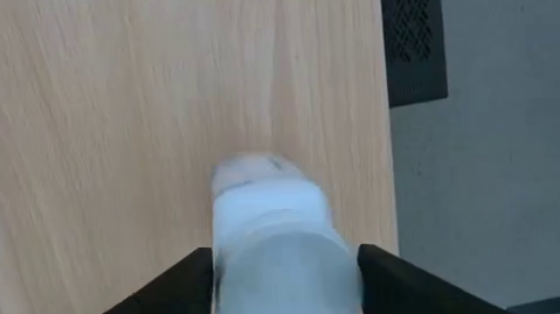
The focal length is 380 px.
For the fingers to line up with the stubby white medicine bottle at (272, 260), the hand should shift 0.4 cm to the left.
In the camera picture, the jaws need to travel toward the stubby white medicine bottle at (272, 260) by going up.
